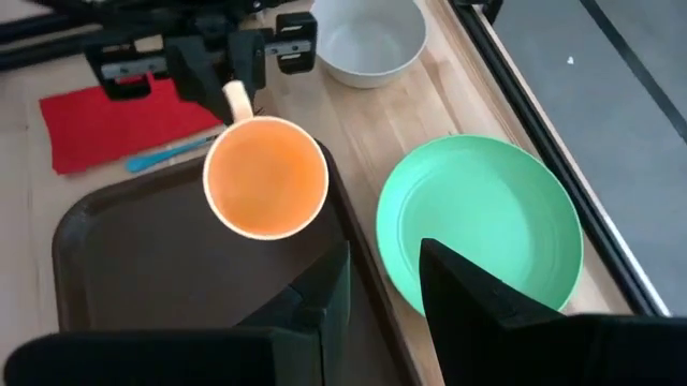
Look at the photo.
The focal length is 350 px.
Prompt: If you covered the left half of this photo with your hand, would most of the handle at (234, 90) still be visible?
Response: no

Prompt: Once the picture is rotated 180 degrees, which would have the larger top-origin y pixel value, the orange cup or the handle?
Response: the handle

Prompt: After mirroring the image left-to-right, on which side of the gripper, left or right, would the orange cup sit?
Response: right

